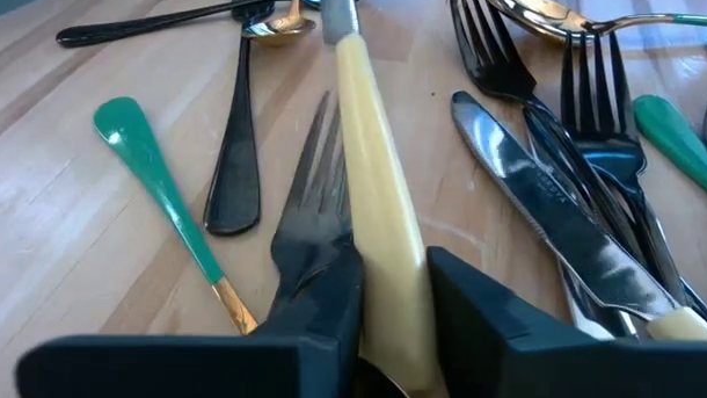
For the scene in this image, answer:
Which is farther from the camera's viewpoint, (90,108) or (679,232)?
(90,108)

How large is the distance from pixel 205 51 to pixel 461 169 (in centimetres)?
13.0

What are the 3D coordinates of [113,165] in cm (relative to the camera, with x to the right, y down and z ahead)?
(-8.8, -1.2, 13.6)

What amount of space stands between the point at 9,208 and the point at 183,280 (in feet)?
0.238

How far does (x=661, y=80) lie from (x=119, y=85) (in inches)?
8.98

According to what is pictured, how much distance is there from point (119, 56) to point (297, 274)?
5.71 inches

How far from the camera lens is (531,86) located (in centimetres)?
15.2

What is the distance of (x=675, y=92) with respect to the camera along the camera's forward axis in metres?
0.148

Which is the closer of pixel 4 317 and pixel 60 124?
pixel 4 317

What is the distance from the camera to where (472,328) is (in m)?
0.070

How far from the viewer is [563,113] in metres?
0.143

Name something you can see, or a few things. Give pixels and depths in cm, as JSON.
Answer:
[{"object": "dark fork", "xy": [315, 190], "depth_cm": 12.7}, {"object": "knife", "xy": [373, 212], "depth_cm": 10.4}]

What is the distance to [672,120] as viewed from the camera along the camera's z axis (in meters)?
0.137

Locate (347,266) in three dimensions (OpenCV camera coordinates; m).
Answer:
(-0.002, 0.016, 0.091)

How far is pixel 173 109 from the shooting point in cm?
15.3

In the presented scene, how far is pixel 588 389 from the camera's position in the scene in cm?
4.1

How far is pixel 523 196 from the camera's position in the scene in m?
0.119

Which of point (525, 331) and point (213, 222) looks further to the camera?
point (213, 222)
